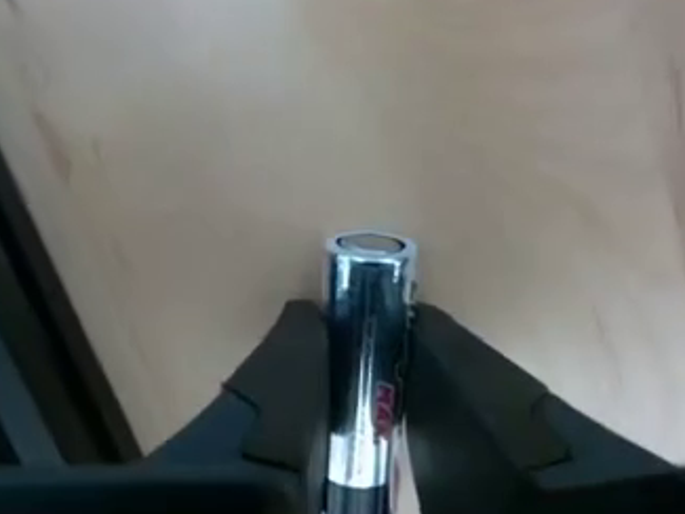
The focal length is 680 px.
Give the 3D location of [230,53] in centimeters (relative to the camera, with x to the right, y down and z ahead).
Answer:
(-1.5, -2.7, 8.8)

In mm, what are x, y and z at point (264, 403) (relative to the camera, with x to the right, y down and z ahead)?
(-8, 15, 72)

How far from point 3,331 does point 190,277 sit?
0.094 ft

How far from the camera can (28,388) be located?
0.10 meters

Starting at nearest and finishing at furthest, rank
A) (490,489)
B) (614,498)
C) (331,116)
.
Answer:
(614,498), (490,489), (331,116)

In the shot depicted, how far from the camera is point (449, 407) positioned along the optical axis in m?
0.08

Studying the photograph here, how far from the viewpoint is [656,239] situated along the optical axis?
0.307 feet

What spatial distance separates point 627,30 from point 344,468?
6.8cm

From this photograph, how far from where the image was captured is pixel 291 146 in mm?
91

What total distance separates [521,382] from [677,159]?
3.8 cm

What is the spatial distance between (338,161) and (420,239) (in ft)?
0.05

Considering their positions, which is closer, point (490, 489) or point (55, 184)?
point (490, 489)

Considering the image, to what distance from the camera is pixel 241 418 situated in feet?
0.22

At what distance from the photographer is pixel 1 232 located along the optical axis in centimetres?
9.4

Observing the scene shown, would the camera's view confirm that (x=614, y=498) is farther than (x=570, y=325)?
No

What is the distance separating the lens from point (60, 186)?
0.305ft

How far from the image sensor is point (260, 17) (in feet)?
0.28

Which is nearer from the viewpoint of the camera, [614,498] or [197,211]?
[614,498]

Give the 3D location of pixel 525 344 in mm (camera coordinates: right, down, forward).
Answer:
(25, 12, 98)

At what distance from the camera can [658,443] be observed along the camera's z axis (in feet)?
0.33

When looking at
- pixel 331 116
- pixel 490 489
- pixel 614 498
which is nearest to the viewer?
pixel 614 498

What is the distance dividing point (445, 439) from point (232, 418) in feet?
0.09

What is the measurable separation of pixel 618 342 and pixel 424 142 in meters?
0.04
